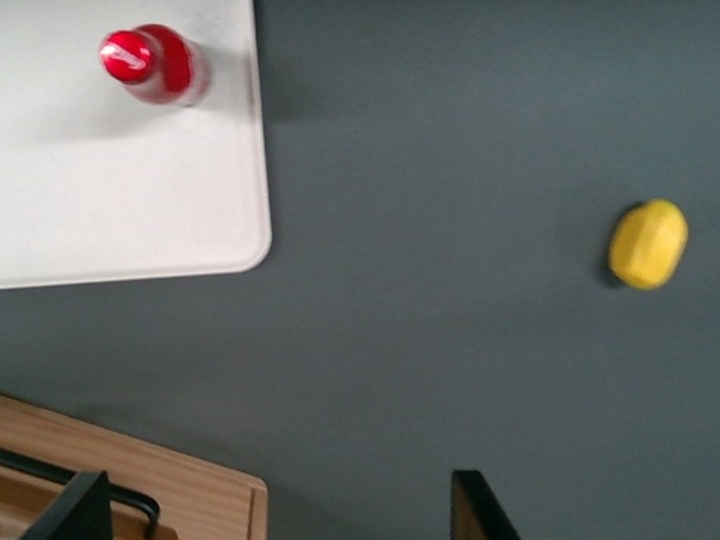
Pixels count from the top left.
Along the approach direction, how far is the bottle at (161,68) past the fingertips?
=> 206 millimeters.
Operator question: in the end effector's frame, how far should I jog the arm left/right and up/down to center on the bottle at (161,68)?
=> Left: 79 millimeters; up: 155 millimeters.
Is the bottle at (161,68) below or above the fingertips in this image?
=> Above.
